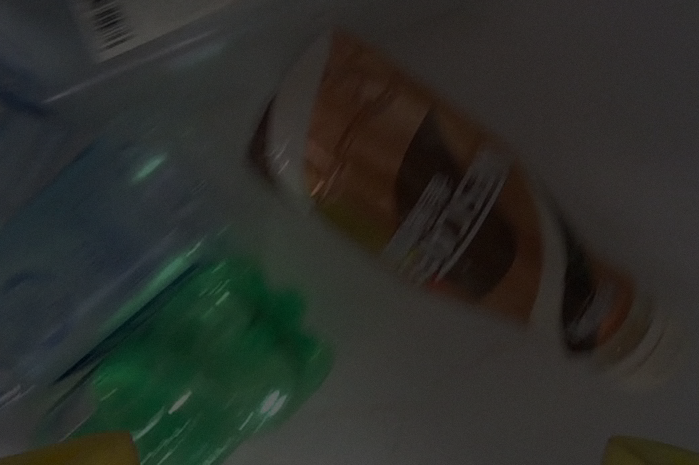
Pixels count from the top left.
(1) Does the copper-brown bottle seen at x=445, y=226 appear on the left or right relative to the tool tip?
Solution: right
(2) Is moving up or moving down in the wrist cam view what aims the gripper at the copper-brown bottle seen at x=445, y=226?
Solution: up
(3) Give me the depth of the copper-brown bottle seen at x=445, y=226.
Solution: approx. 15.8 cm
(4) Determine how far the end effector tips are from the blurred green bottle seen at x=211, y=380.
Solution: approx. 9.6 cm
